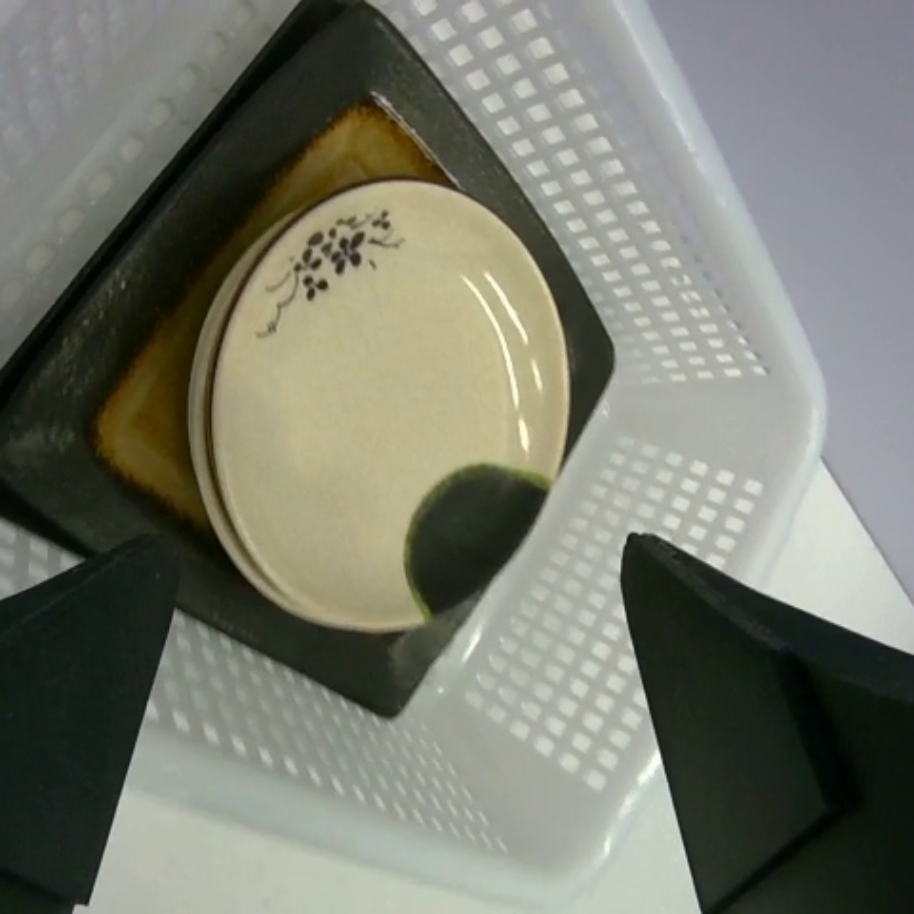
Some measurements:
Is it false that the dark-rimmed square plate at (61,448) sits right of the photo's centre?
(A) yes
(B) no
A
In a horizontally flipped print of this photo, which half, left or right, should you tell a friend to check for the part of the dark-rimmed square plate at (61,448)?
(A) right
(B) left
A
